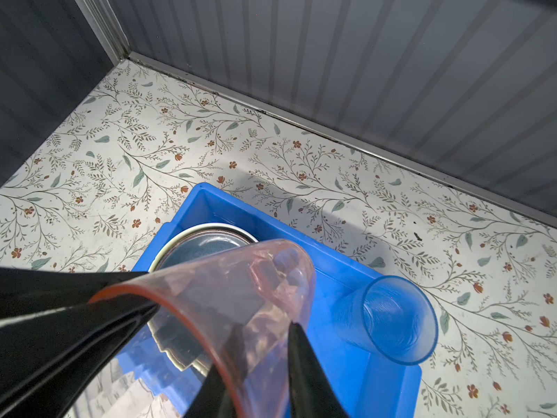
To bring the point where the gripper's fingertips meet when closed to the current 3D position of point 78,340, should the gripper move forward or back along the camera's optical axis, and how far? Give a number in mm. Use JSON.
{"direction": "back", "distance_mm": 28}

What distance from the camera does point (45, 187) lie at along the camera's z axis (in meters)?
0.439

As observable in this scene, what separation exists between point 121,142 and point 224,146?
8.66 inches

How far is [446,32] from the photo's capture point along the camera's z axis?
332 mm

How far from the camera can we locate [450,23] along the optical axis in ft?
1.059

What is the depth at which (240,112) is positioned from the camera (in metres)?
0.534

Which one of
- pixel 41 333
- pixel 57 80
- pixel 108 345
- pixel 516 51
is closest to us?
pixel 41 333

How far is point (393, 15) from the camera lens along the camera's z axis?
0.338 meters

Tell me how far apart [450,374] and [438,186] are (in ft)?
1.020

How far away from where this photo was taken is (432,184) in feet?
1.632

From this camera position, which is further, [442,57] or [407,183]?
[407,183]

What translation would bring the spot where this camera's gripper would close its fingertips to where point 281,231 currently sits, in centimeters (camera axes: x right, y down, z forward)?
(0.8, -1.8, 24.8)

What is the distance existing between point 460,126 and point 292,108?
0.328 m

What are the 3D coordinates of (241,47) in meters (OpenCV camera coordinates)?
(-0.078, -0.314, 0.475)

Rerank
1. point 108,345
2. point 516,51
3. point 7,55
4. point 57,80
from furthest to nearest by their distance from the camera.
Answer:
point 57,80 → point 7,55 → point 516,51 → point 108,345

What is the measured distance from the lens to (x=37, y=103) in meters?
0.484

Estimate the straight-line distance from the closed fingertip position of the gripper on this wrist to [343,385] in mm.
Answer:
344

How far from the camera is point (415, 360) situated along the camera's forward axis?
0.252m

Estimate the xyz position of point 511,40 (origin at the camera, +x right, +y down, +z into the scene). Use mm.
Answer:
(298, -203, 314)

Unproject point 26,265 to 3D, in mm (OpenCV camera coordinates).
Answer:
(-442, 92, 388)

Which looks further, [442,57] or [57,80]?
[57,80]

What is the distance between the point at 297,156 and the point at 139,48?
510 millimetres

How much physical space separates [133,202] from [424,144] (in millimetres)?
593

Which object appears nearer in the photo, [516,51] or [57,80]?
[516,51]

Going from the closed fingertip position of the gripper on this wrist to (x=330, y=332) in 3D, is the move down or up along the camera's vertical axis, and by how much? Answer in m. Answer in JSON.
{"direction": "down", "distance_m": 0.136}

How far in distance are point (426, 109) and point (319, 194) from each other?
235 mm

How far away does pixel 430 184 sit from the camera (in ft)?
1.634
